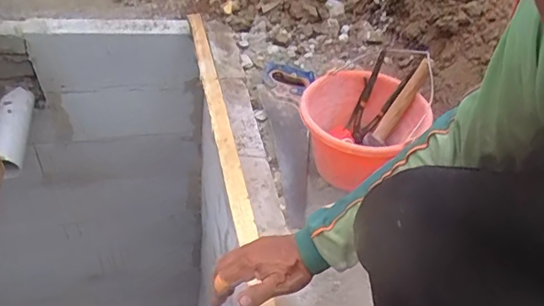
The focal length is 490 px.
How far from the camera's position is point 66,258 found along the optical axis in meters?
1.82

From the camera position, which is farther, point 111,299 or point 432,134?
point 111,299

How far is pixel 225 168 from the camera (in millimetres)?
933

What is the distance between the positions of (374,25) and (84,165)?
1.02 m

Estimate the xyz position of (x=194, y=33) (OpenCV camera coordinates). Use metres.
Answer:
(-0.206, -0.319, 1.320)

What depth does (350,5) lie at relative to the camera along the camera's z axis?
1.48 metres

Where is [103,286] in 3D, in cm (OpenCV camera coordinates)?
(-67.9, 53.6, 199.1)

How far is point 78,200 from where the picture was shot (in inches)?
66.69

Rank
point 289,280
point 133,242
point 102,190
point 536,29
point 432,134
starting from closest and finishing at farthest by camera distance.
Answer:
point 536,29
point 432,134
point 289,280
point 102,190
point 133,242

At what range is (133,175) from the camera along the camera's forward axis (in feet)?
5.56

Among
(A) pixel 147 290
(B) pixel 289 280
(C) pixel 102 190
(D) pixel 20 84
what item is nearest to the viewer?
(B) pixel 289 280

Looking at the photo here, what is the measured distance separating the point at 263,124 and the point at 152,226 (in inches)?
35.47

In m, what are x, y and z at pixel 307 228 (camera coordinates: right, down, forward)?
(0.046, 0.097, 0.632)

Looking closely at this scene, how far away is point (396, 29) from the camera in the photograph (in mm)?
1335

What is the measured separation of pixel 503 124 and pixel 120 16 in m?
1.25

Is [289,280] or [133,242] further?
[133,242]

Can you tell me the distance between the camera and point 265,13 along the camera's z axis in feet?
4.87

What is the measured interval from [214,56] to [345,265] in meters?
0.79

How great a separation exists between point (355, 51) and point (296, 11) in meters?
0.24

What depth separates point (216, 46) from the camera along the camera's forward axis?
1.32 metres

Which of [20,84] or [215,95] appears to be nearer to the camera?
[215,95]

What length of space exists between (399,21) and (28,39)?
998 millimetres

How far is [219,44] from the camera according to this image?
132.8 centimetres
